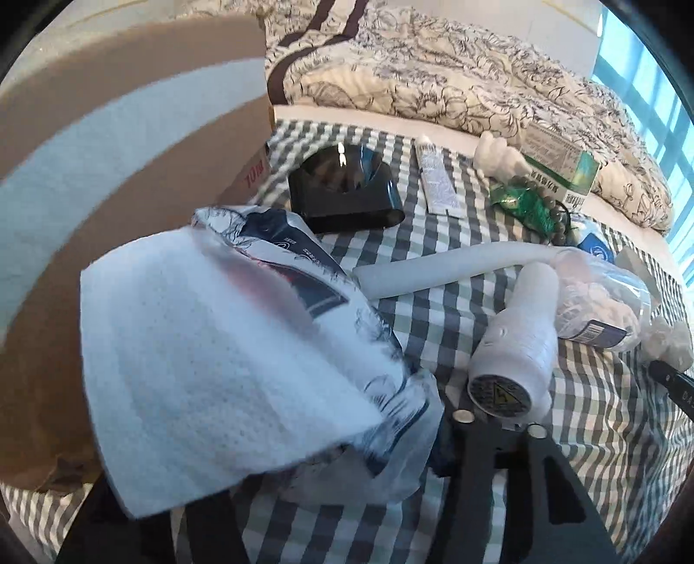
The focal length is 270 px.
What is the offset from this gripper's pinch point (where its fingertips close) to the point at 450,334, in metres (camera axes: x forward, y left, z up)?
(0.004, -0.061, 0.015)

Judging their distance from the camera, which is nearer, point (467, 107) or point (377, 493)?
point (377, 493)

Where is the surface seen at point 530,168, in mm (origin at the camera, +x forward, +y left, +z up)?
(197, -198, 133)

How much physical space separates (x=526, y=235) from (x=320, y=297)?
0.21 meters

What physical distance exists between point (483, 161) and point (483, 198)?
5.0 cm

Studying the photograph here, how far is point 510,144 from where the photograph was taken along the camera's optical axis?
29.7 cm

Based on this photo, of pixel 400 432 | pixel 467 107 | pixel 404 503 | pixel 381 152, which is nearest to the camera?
pixel 400 432

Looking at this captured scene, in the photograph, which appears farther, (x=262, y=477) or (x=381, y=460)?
(x=262, y=477)

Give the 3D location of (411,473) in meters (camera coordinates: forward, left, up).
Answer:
(0.068, -0.023, -0.055)

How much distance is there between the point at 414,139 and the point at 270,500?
0.34m

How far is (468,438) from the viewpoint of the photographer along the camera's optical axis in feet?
0.22

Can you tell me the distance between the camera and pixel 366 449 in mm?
63

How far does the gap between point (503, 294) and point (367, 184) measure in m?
0.12

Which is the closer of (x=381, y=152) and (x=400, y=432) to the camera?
(x=400, y=432)

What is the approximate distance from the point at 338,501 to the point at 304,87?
1.576 feet

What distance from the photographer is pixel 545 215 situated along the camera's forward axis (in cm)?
16.7

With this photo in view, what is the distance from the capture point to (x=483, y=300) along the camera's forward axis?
0.489 feet

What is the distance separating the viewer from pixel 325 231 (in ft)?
0.55

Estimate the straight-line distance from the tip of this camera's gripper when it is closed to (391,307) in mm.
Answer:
43

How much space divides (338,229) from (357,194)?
0.03 m

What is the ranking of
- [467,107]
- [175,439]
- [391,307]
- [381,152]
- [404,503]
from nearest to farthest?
1. [175,439]
2. [404,503]
3. [391,307]
4. [381,152]
5. [467,107]

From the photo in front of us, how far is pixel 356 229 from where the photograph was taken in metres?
0.17

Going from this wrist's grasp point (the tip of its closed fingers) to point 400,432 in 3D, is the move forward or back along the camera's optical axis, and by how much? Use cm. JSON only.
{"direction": "back", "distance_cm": 6.2}

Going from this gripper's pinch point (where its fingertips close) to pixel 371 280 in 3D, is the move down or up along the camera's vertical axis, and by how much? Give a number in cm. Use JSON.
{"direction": "up", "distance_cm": 4.4}

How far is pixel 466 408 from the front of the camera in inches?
4.44

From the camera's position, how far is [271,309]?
0.07 metres

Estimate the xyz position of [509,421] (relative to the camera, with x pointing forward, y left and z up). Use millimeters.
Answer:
(100, -84, -60)
